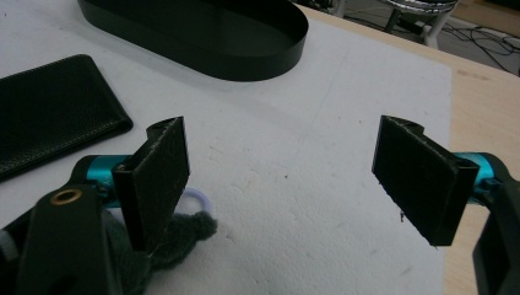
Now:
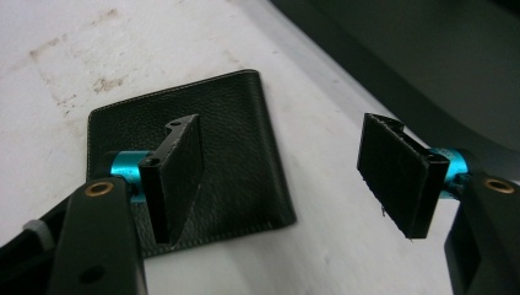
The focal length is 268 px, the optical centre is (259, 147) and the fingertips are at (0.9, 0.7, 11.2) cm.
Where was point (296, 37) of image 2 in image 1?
[118, 41]
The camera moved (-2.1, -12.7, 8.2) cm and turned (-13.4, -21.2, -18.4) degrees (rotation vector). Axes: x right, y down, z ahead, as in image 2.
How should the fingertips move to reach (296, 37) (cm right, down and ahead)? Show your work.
In image 1: (118, 41)
Lens distortion: small
Without the rotation = (118, 41) rotated by (13.4, 21.2, 18.4) degrees = (267, -52)
Parallax in y = -52 - 37 = -89 px
Pixels from centre = -52 - 147 = -199 px
Depth = (focal length * move down - pixels from centre * move ahead) / parallax = (268 * (-12.7) - (-199) * 8.2) / (-89) = (-3403.6 - (-1631.8)) / (-89) = -1771.8 / (-89) = 19.9 cm
Right of the camera = (x - centre x) * depth / focal length = (296 - 259) * 19.9 / 268 = 2.7 cm
Down from the camera = (y - centre y) * depth / focal length = (37 - 147) * 19.9 / 268 = -8.2 cm
Offset = (right, down, depth) - fingertips = (2.7, -8.2, 19.9) - (0.9, 0.7, 11.2) = (1.8, -8.9, 8.7) cm
Between the fingers? no
